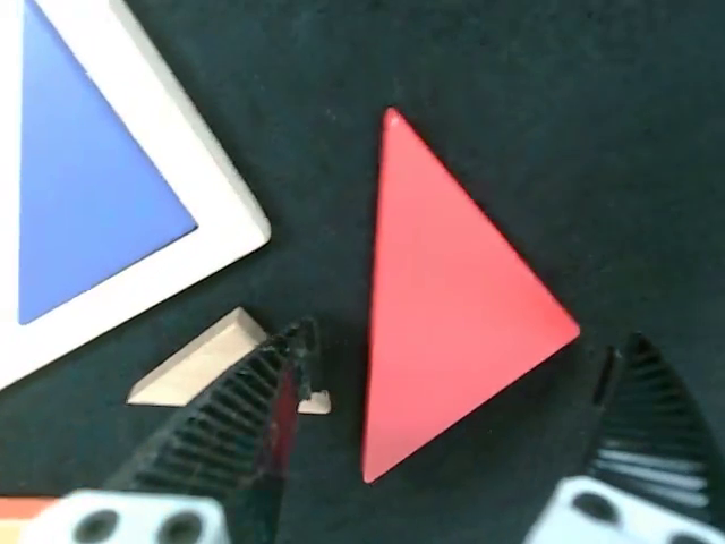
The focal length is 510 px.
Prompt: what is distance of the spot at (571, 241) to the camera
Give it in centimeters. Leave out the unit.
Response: 12.5

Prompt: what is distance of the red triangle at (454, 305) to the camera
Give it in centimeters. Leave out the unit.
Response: 12.7

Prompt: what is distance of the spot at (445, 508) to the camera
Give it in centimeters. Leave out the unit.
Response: 15.9

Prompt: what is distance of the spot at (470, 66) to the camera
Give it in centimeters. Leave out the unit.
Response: 10.7

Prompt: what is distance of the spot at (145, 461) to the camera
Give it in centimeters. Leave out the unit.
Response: 8.4

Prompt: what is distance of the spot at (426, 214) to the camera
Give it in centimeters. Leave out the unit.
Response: 11.7

